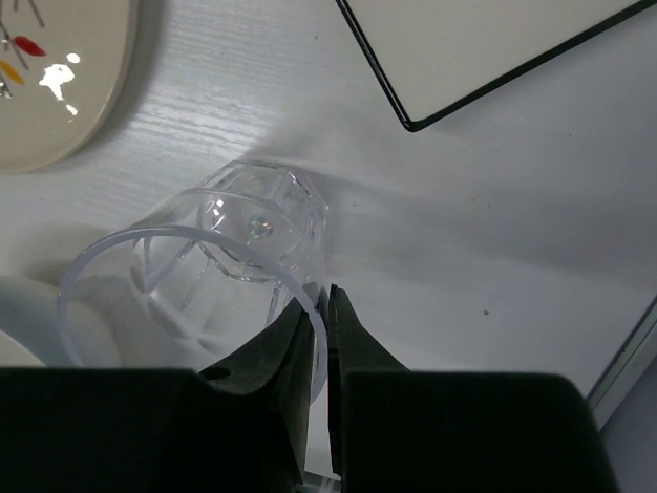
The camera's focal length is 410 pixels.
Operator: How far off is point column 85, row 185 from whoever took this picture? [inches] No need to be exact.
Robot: 9 in
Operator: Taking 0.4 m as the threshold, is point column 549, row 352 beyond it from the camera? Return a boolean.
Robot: false
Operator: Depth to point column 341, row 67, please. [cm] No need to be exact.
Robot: 17 cm
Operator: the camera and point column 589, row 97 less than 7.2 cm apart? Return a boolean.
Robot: false
